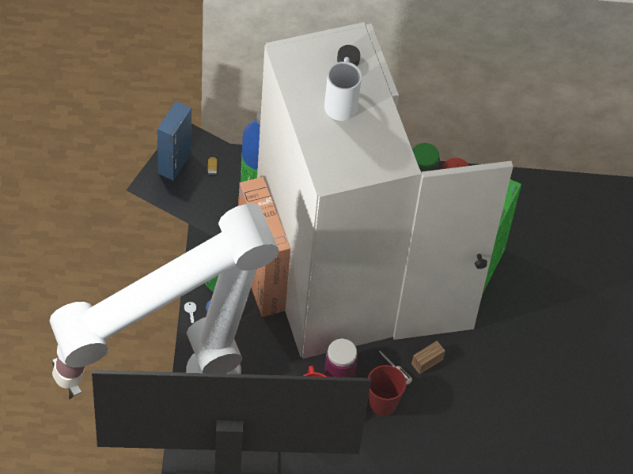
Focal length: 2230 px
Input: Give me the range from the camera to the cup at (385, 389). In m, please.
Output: 4.94
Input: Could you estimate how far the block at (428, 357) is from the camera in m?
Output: 4.95
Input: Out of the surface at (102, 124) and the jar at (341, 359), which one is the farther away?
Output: surface at (102, 124)
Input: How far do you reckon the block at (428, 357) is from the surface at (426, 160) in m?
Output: 0.49
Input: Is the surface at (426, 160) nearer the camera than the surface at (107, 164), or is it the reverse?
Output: surface at (426, 160)
